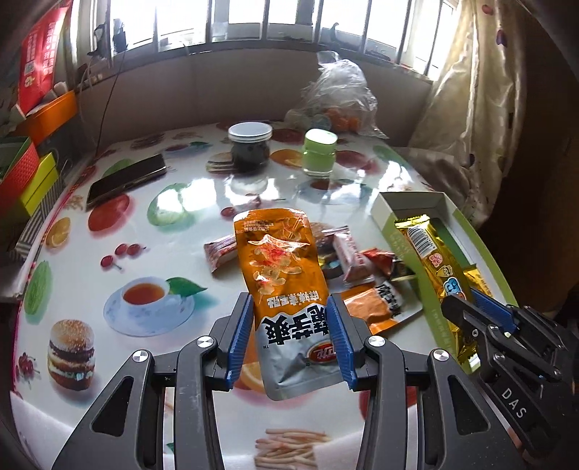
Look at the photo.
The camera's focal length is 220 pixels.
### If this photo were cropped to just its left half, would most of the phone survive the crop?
yes

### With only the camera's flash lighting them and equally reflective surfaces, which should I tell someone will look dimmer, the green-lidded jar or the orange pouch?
the green-lidded jar

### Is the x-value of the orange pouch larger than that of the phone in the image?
yes

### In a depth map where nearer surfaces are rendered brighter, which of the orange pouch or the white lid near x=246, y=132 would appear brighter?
the orange pouch

